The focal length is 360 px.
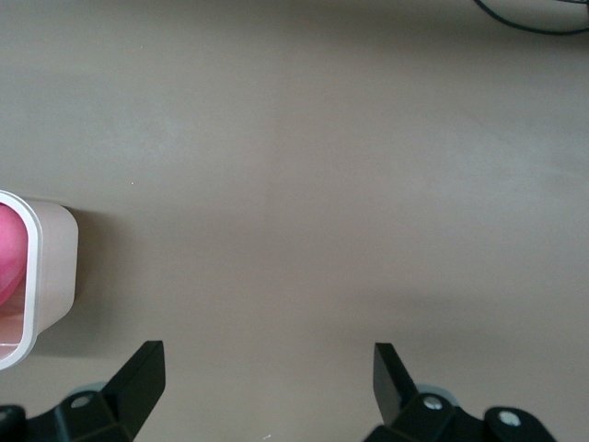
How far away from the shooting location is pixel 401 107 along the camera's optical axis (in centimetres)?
59.4

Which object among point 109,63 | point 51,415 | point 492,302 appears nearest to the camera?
point 51,415

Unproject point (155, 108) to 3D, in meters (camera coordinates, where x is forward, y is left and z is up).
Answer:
(0.581, 0.232, 0.187)

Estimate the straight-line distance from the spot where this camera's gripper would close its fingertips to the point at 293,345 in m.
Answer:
0.474

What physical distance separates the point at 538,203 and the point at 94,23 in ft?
2.629

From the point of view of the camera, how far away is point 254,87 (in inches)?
22.97

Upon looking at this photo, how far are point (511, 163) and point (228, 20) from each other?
0.531 metres

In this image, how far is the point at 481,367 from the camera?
2.052 ft

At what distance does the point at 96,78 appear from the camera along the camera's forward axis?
0.575 meters

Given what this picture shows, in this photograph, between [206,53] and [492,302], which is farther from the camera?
[492,302]

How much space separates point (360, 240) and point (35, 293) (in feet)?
1.540

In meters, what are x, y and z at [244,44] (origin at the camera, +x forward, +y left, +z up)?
(0.579, 0.086, 0.290)

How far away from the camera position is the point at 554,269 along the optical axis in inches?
24.39

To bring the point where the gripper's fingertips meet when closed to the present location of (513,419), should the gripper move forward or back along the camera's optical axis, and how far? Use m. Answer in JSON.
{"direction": "back", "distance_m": 0.068}

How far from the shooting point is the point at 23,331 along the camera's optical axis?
0.463 m

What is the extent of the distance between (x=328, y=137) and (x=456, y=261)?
30.7 centimetres

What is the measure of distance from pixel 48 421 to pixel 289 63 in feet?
1.896

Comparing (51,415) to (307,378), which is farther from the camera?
(307,378)

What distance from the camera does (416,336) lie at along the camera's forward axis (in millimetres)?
619

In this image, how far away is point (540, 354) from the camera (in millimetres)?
627

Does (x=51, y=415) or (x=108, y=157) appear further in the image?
(x=108, y=157)

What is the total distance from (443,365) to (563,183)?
37.9 cm

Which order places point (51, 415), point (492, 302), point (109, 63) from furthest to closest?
point (492, 302), point (109, 63), point (51, 415)

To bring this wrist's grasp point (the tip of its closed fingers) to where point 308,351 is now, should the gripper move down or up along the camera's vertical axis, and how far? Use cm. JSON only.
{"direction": "down", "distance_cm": 16.3}

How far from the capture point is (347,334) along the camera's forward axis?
24.19 inches

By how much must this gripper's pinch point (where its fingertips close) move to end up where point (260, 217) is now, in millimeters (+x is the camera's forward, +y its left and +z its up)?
(434, 49, 68)

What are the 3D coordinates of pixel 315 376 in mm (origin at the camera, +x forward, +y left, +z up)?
(617, -32, -267)
